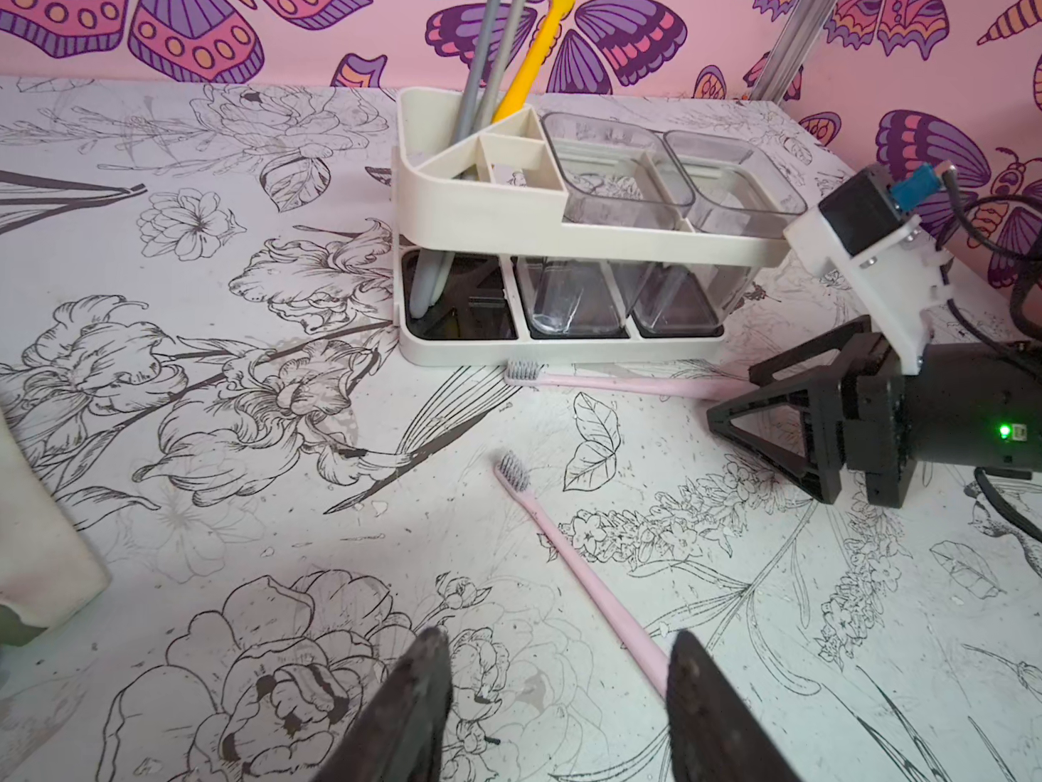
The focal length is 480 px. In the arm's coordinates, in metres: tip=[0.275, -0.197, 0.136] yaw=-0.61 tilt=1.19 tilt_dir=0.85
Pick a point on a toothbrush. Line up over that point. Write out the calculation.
Toothbrush: pixel (509, 472)
Where the gripper would land: (480, 736)
Offset right in the image ≈ 0.001 m
Offset up in the image ≈ 0.101 m
Image right, in the arm's axes = (cos(yaw), sin(yaw)) = (cos(-0.61), sin(-0.61)) = (0.820, -0.573)
Image up, in the arm's axes = (-sin(yaw), cos(yaw)) = (0.573, 0.820)
Move = offset right * image right + offset up * image up = 0.001 * (0.820, -0.573) + 0.101 * (0.573, 0.820) = (0.059, 0.082) m
Goal = tip + move = (0.275, -0.197) + (0.059, 0.082) = (0.334, -0.115) m
Distance to move = sqrt(0.059^2 + 0.082^2) = 0.101 m
Already lined up (within 0.02 m)? 0.101 >= 0.02, so no
